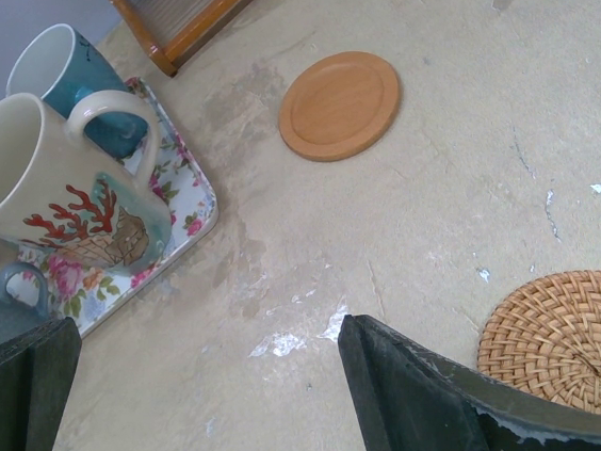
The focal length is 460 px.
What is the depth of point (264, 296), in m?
0.313
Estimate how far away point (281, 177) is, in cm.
34.0
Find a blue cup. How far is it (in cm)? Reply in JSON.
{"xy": [82, 70], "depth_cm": 35.2}
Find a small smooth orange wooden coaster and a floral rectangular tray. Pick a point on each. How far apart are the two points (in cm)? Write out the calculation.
Small smooth orange wooden coaster: at (342, 99), depth ≈ 33.0 cm
Floral rectangular tray: at (87, 291), depth ≈ 39.9 cm
Offset in the image plane ≈ 25.2 cm
Depth offset = 39.9 − 33.0 = 6.9 cm
Distance = √(offset in the image plane² + depth offset²) = √(25.2² + 6.9²) = 26.1 cm
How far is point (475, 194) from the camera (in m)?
0.266
